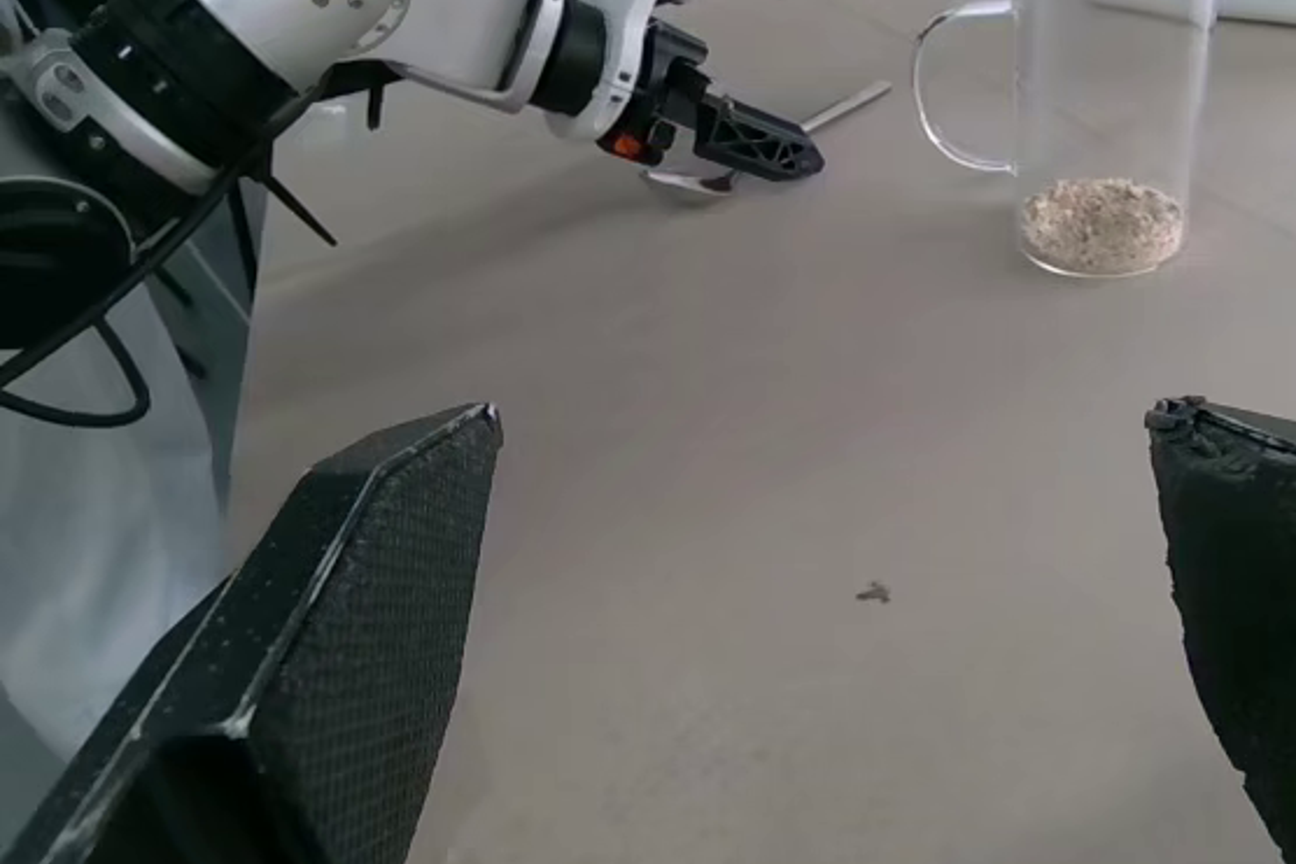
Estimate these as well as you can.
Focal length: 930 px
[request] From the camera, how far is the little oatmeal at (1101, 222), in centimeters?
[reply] It's 30.3 centimeters away.
